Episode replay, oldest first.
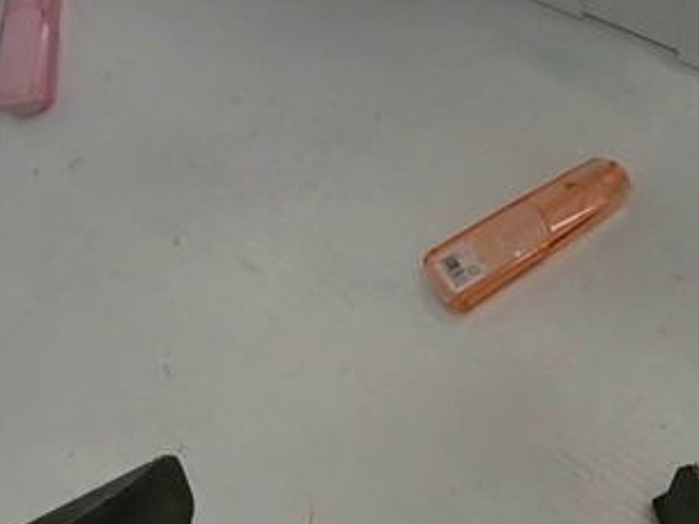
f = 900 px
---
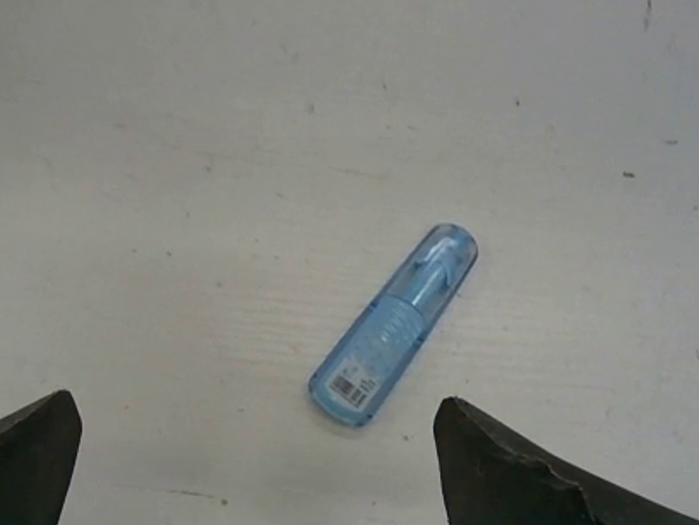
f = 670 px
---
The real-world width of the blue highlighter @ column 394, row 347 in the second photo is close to 2.4 cm.
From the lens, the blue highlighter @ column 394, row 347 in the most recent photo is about 24.4 cm away.
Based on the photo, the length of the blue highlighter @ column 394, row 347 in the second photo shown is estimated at 8.5 cm.
